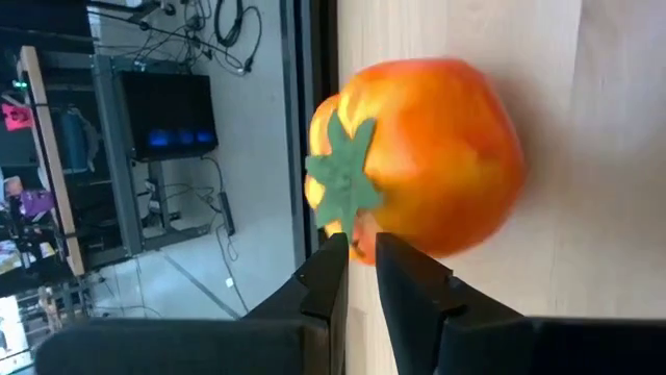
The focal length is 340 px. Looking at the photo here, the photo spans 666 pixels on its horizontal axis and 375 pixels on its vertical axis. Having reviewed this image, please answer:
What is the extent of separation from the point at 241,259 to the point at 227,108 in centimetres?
95.8

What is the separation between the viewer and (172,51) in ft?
7.763

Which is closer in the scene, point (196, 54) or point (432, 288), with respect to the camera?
point (432, 288)

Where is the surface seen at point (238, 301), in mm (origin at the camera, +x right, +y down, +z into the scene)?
(-677, 775, 2355)

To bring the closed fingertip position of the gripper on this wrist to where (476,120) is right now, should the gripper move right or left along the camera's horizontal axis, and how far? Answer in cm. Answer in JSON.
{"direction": "right", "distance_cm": 3.2}

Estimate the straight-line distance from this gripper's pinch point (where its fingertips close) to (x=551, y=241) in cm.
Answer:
7.2

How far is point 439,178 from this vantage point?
0.096 m

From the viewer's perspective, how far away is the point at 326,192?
11.6cm

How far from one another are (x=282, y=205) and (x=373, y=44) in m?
1.607

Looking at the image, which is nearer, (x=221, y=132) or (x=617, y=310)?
(x=617, y=310)

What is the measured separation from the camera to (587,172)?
11.3 cm

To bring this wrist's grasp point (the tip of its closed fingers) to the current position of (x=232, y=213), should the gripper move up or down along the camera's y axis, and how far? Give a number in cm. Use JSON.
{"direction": "down", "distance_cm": 12.4}

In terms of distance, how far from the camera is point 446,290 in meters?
0.066

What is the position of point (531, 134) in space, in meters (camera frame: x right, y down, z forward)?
(0.072, -0.021, 0.124)

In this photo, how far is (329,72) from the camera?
187 millimetres

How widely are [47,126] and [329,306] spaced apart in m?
2.340

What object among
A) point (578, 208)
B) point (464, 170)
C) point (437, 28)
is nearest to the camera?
point (464, 170)

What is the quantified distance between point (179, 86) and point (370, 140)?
7.132 feet

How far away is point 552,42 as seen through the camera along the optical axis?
4.48 inches

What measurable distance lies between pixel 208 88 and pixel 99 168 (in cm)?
158.3

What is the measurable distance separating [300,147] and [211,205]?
2339mm

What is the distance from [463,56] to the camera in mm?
136

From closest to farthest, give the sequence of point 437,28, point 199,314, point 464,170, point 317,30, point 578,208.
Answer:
point 464,170, point 578,208, point 437,28, point 317,30, point 199,314

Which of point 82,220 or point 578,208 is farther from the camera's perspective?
point 82,220

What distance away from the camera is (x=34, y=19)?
6.956 ft

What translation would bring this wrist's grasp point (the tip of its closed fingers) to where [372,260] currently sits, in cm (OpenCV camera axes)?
(0.2, 0.4, 0.2)

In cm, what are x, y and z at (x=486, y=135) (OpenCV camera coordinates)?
(4.5, -1.6, 10.0)
